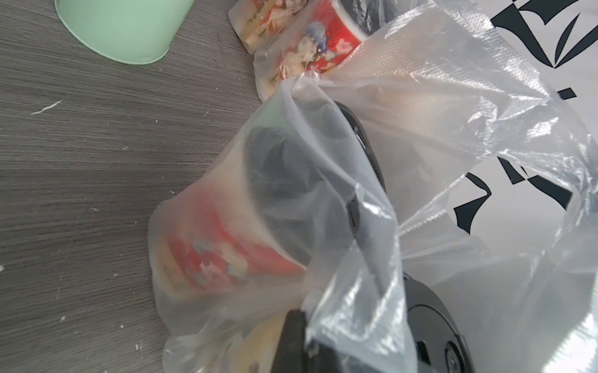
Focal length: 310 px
[request] Point x=266, y=33 is how far from the camera?
[reply] 15 in
[request] Point x=266, y=33 and point x=35, y=243: distance?
[reply] 12 in
[request] In this picture, how far from the camera is point x=289, y=25?
[reply] 14 in
[request] How far off is point x=142, y=125 from whoever took this picture?
[reply] 11 in
[request] Which is farther from the spot the photo was taken from, point x=35, y=243 or point x=590, y=99?
[reply] point x=590, y=99
[request] how far past point x=143, y=363 is point x=156, y=104, depth-wise
[reply] 3 in
